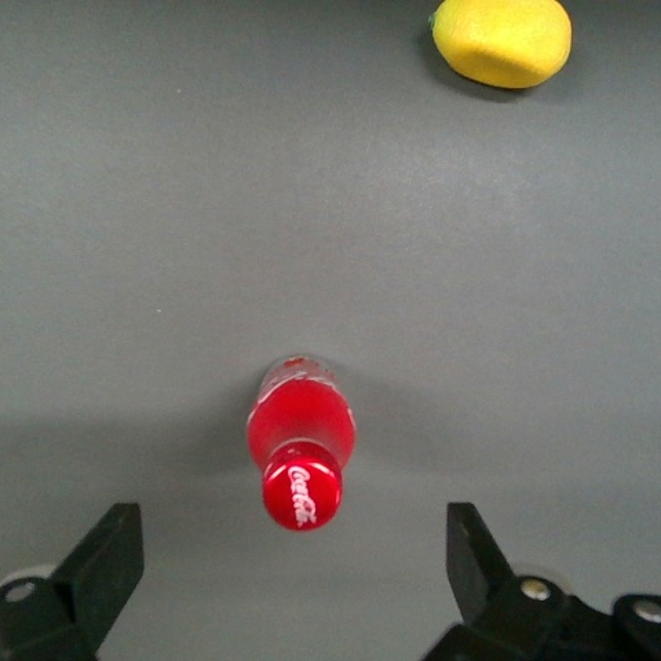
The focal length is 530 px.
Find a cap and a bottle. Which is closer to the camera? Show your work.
Cap: pixel (302, 475), depth ≈ 17.4 cm
Bottle: pixel (302, 423), depth ≈ 20.9 cm
Depths: 17.4 < 20.9
Closer to the camera: cap
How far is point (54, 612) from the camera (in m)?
0.09
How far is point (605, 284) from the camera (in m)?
0.36
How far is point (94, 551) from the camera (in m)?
0.11
